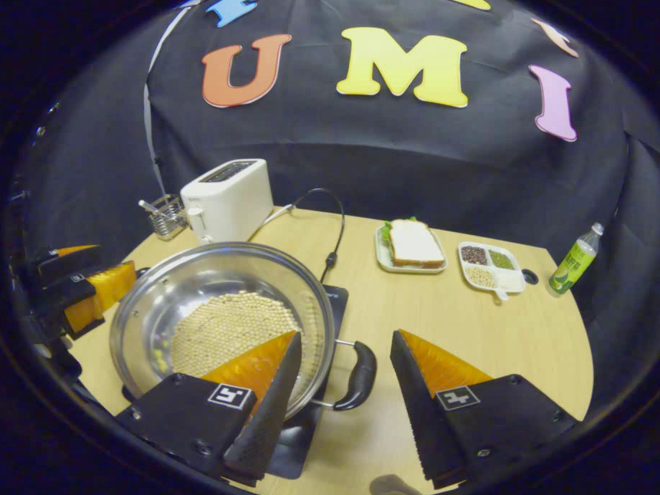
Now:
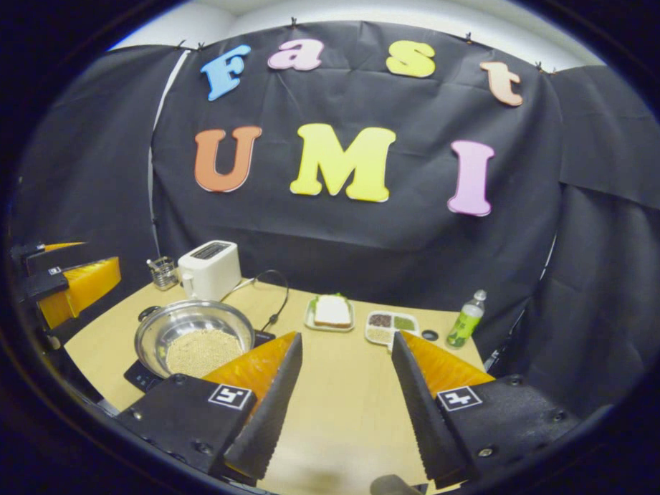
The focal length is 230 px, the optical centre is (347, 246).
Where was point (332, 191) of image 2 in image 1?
[396, 91]
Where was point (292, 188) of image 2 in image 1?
[340, 88]
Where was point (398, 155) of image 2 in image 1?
[473, 64]
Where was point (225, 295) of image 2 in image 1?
[253, 231]
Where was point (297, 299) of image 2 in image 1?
[357, 229]
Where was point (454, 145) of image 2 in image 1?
[532, 68]
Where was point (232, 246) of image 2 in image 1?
[258, 162]
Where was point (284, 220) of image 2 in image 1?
[331, 128]
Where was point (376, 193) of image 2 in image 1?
[452, 98]
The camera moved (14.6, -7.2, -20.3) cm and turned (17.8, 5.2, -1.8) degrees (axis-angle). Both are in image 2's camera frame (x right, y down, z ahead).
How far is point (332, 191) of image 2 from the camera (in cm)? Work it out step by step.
In image 1: (396, 91)
Lens distortion: too large to triangulate
Depth by eye ≈ 79.5 cm
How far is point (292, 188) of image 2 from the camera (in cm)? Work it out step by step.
In image 1: (340, 88)
Lens distortion: too large to triangulate
Depth by eye ≈ 79.8 cm
